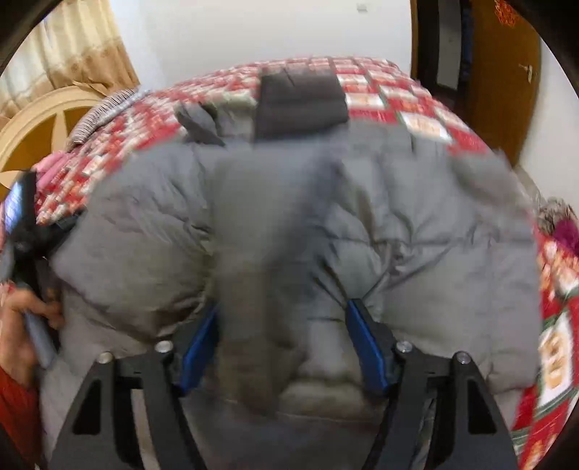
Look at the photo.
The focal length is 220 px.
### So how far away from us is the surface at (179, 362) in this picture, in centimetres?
Approximately 6.5 centimetres

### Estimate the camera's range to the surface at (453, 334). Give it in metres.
Approximately 0.079 metres

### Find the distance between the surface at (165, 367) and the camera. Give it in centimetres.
Approximately 6.2 centimetres

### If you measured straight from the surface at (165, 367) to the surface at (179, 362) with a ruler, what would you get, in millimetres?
Approximately 6 millimetres

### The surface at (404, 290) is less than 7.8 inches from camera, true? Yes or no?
Yes

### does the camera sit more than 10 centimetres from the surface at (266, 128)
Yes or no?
Yes

